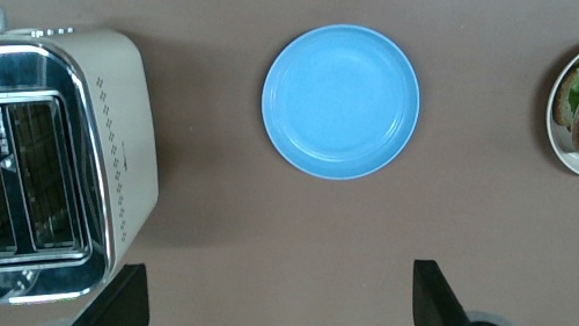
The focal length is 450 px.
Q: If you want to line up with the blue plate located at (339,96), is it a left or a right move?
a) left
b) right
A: b
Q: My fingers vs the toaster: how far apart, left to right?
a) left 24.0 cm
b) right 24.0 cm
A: a
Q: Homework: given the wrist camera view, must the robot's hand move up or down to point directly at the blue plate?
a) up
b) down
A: a
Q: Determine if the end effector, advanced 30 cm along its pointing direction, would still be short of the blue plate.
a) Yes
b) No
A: a
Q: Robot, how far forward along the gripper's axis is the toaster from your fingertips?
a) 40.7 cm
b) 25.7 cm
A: b
